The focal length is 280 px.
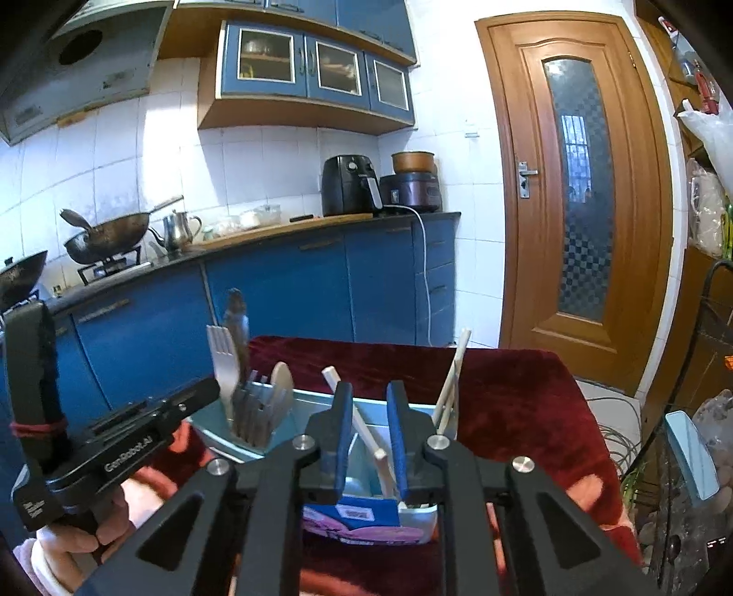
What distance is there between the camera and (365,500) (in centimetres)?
11.9

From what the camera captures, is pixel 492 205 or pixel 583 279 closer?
pixel 583 279

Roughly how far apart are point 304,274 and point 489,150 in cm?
109.6

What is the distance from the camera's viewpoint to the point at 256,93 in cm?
70.6

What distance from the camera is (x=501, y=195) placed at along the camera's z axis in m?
1.174

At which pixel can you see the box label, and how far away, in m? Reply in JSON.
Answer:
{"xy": [361, 513], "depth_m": 0.131}

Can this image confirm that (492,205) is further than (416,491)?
Yes

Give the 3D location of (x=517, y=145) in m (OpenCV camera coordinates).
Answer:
(0.709, -0.817, 1.001)

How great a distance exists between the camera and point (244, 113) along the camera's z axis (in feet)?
2.734

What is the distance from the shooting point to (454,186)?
52.22 inches

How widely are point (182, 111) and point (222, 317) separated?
0.967m

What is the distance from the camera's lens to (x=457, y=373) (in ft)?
0.524

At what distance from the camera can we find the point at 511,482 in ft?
0.203

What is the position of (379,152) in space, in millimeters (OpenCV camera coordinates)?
(76, -1051, 1561)

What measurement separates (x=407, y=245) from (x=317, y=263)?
45.7 centimetres

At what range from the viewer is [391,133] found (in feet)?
4.754

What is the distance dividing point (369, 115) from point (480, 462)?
1463 millimetres

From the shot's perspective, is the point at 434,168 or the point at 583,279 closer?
the point at 583,279
